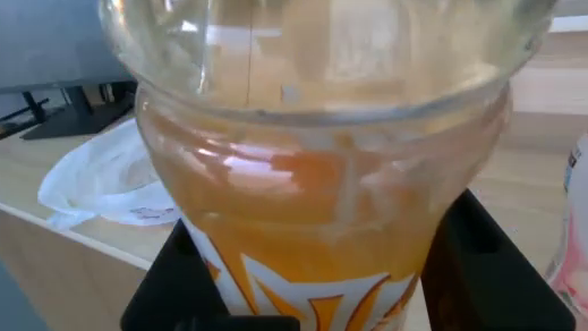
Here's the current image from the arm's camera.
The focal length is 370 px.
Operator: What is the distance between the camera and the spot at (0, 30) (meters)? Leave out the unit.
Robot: 0.922
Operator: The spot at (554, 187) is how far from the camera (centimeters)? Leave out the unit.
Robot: 43.1
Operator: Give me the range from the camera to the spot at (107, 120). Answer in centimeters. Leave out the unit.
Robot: 91.2
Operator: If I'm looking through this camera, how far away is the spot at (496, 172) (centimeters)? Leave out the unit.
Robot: 47.6
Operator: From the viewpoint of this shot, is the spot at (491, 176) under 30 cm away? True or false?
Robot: false
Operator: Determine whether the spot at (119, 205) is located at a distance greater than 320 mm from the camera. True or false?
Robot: true
